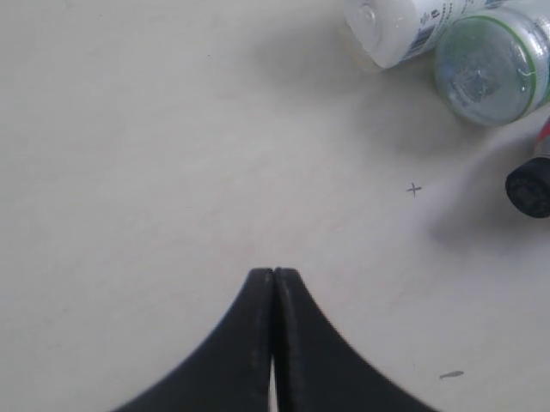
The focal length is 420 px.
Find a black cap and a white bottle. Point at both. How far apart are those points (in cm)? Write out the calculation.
Black cap: pixel (528, 184), depth ≈ 22.9 cm
White bottle: pixel (394, 30), depth ≈ 25.2 cm
Difference in the image plane ≈ 11.2 cm
Depth difference = 25.2 - 22.9 = 2.3 cm
Total distance = √(difference in the image plane² + depth difference²) = √(11.2² + 2.3²) = 11.4 cm
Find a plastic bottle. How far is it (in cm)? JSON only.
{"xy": [493, 51], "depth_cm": 23.8}
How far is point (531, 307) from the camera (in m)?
0.246
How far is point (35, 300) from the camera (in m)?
0.223
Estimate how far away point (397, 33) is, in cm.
25.2
